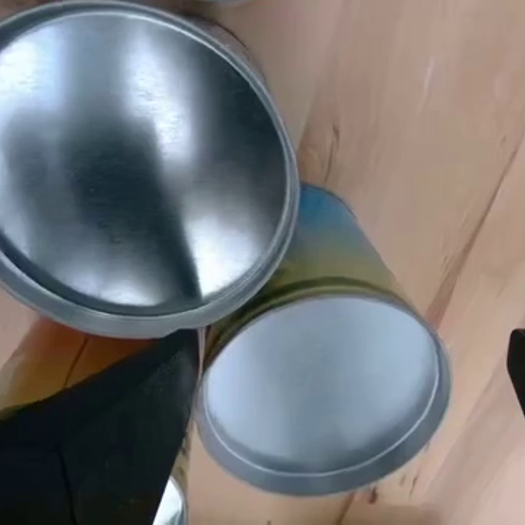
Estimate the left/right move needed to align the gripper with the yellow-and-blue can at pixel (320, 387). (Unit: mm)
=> 9 to the left
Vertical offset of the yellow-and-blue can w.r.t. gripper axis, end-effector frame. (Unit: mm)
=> 9 down
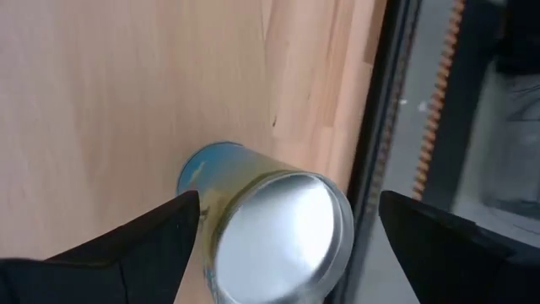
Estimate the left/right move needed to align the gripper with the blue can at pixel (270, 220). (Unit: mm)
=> 9 to the left
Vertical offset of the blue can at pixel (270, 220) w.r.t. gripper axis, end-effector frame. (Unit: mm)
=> 19 down
